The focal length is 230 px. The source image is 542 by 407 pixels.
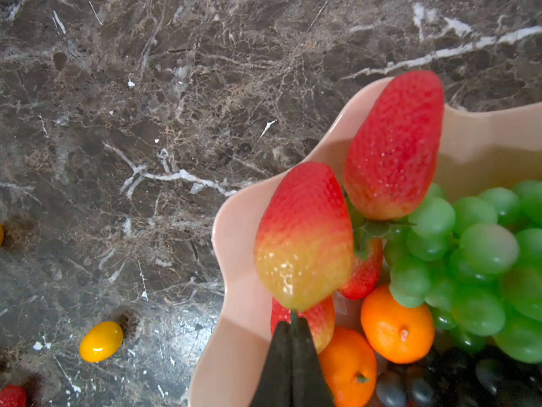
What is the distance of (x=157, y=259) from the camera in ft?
0.696

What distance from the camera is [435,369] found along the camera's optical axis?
5.10 inches

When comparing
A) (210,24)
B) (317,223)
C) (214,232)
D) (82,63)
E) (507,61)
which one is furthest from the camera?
(82,63)

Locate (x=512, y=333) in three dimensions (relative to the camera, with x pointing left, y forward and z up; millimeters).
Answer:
(-99, 84, -50)

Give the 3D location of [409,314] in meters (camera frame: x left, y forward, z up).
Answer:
(-0.081, 0.126, -0.061)

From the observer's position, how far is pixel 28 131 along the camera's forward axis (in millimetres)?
252

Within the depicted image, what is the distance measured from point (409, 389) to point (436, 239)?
87 mm

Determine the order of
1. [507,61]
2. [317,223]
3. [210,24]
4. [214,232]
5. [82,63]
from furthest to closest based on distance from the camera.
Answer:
[82,63] → [210,24] → [507,61] → [214,232] → [317,223]

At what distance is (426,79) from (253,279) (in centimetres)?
12.7

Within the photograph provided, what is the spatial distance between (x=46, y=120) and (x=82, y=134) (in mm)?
45

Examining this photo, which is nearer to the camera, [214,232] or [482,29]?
[214,232]

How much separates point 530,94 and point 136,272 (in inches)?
13.11

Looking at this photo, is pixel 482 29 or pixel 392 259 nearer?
pixel 392 259

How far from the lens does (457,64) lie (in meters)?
0.151

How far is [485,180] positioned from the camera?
0.382ft

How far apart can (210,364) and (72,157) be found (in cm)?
22.7

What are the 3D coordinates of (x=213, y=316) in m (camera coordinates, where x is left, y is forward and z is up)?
(0.047, 0.197, -0.089)

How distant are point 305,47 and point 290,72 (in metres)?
0.022

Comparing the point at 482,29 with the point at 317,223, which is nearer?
the point at 317,223

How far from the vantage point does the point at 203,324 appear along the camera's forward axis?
20.0 centimetres

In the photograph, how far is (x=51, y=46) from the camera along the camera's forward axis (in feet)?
0.806

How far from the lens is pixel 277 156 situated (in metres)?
0.185

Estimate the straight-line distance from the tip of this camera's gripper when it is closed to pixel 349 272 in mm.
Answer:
34

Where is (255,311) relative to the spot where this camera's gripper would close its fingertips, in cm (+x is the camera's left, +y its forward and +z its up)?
(1.7, 5.1, -1.3)

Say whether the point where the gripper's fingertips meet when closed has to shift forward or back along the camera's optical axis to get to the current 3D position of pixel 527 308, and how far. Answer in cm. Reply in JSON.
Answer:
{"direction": "back", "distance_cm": 1.7}

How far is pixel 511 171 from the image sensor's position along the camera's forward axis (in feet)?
0.353

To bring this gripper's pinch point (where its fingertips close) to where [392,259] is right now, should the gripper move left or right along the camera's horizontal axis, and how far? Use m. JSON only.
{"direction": "right", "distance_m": 0.061}
